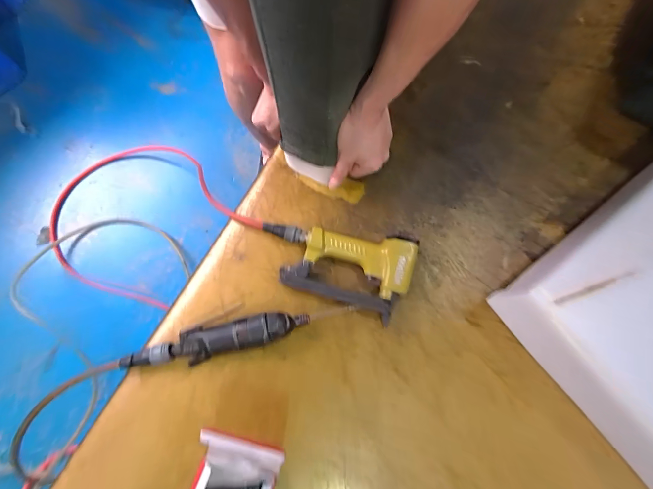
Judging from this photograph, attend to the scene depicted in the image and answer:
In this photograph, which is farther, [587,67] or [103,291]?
[103,291]

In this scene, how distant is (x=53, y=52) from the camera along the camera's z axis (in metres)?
1.121

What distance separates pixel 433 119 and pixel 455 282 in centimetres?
29.5

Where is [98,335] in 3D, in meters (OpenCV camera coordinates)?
(-0.601, 0.240, 0.841)

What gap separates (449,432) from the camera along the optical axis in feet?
1.549

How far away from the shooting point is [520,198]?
1.844ft

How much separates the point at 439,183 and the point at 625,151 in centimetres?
34.8

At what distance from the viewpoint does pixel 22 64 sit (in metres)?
1.109

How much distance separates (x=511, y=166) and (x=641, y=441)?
44.0 centimetres

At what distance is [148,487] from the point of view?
432 millimetres

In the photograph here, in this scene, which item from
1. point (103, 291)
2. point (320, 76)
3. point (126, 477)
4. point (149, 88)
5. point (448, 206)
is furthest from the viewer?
point (149, 88)

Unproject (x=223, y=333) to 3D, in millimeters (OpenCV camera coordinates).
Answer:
(-148, 127, 457)

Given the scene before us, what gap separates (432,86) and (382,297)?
1.277 feet

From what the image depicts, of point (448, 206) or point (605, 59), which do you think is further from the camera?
point (605, 59)

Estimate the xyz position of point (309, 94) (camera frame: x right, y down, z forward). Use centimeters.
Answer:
(-2.0, -17.2, 36.6)

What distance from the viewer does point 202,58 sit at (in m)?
1.135

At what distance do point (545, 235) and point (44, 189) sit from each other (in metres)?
1.350

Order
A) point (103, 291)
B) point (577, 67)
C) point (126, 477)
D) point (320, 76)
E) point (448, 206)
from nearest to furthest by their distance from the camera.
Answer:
point (320, 76)
point (126, 477)
point (448, 206)
point (577, 67)
point (103, 291)

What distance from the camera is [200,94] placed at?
3.682 ft

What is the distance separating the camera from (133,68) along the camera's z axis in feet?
3.705

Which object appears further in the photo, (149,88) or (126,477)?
(149,88)

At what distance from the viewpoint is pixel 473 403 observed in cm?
47.9

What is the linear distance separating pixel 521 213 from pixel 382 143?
28.4 cm
